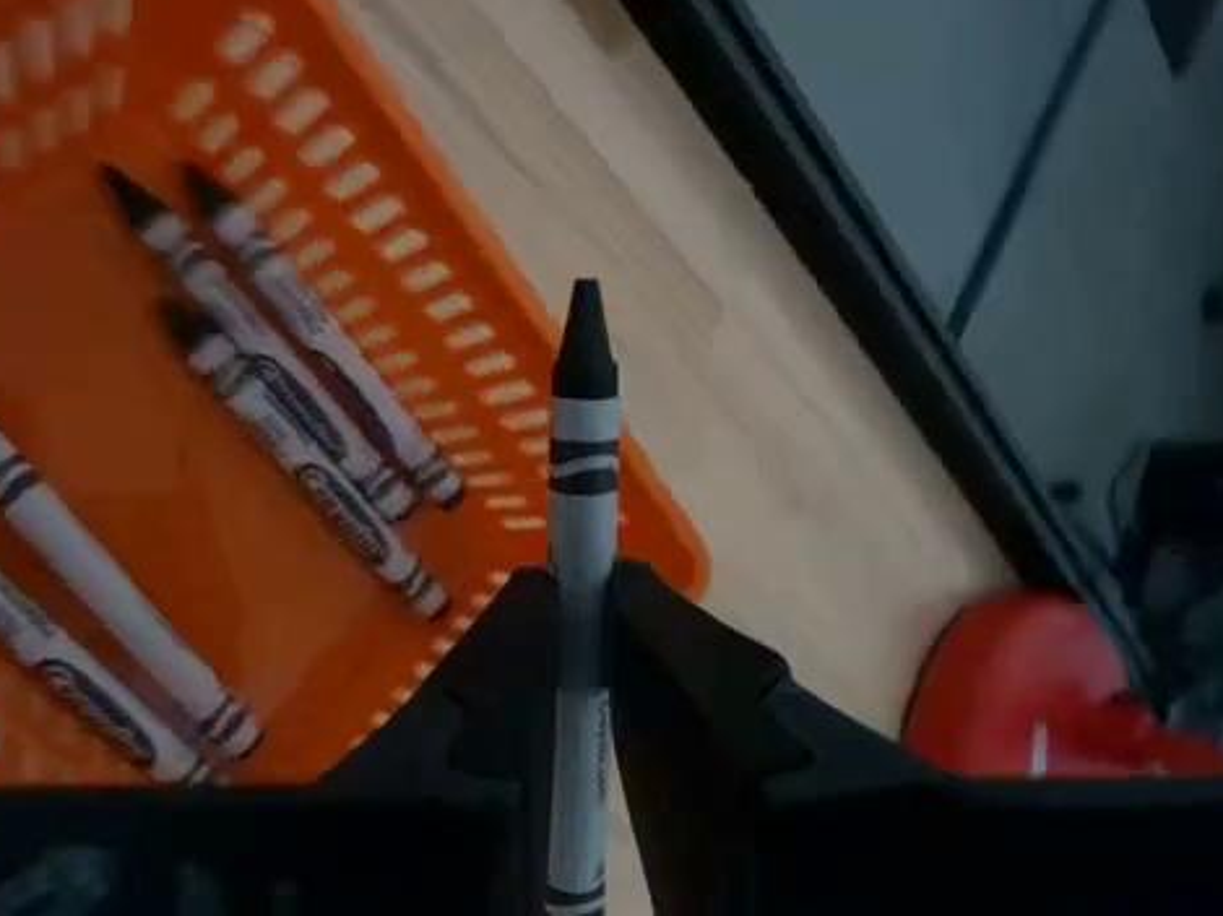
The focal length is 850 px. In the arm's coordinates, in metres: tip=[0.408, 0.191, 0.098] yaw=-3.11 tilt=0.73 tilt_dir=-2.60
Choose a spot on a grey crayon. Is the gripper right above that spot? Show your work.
Grey crayon: pixel (578, 579)
Spot straight below the gripper: (299, 539)
Offset right in the picture: about -0.010 m, ignoring height (the point only appears right of the landing spot because of the viewpoint)
Offset up in the picture: about 0.004 m
Picture right, in the arm's axes = (cos(yaw), sin(yaw)) = (cos(-3.11), sin(-3.11)) = (-1.000, -0.032)
Picture up, in the arm's axes = (-sin(yaw), cos(yaw)) = (0.032, -1.000)
Move = offset right * picture right + offset up * picture up = -0.010 * (-1.000, -0.032) + 0.004 * (0.032, -1.000) = (0.010, -0.004) m
Target = tip + move = (0.408, 0.191) + (0.010, -0.004) = (0.418, 0.187) m
Length of the move = sqrt(0.010^2 + (-0.004)^2) = 0.011 m
Lined up (within 0.02 m)? 0.011 < 0.02, so yes
